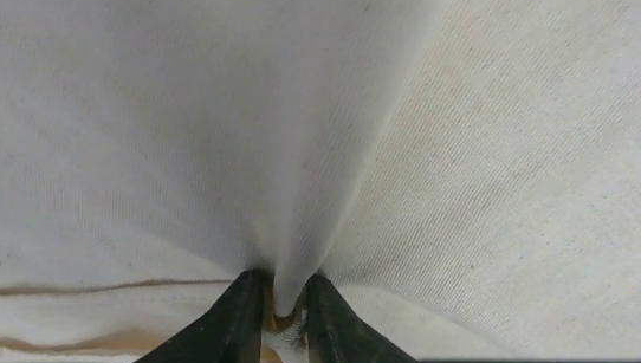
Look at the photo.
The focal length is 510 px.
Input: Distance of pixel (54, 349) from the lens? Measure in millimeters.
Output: Around 165 millimeters
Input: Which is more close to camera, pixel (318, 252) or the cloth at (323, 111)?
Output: The cloth at (323, 111)
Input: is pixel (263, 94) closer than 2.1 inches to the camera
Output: No
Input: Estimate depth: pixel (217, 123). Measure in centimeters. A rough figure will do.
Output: Around 11 centimeters
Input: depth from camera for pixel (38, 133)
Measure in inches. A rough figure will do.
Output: Around 4 inches
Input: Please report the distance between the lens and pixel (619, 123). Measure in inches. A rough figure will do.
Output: Around 4 inches
